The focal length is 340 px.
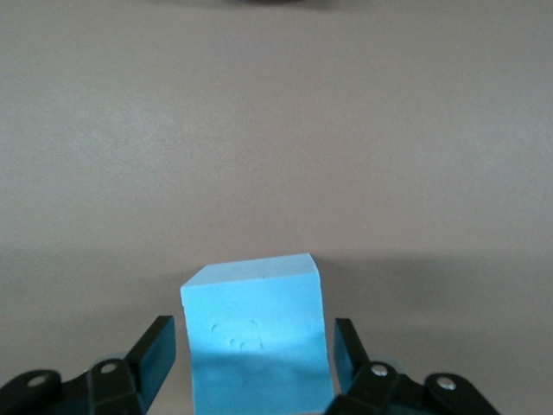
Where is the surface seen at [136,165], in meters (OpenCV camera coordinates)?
(-0.083, -0.025, 0.194)

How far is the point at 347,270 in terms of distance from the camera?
0.641ft

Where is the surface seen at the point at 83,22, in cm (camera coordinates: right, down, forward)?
(-11.3, -10.8, 19.2)

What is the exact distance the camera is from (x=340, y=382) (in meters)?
0.134

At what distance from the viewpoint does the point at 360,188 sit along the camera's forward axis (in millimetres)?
195

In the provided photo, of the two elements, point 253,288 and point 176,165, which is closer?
point 253,288

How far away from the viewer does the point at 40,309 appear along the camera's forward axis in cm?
19.4

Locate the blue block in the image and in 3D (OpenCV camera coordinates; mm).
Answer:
[255, 336], at (-10, 52, 136)

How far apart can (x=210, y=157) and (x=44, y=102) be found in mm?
102

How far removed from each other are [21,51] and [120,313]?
162 mm

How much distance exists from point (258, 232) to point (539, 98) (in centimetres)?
18.3

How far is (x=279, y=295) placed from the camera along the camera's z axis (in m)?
0.137

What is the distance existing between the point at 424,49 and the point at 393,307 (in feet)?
0.499

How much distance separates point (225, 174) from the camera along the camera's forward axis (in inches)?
7.65

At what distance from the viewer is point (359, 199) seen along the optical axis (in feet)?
0.640

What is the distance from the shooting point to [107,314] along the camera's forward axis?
7.66 inches
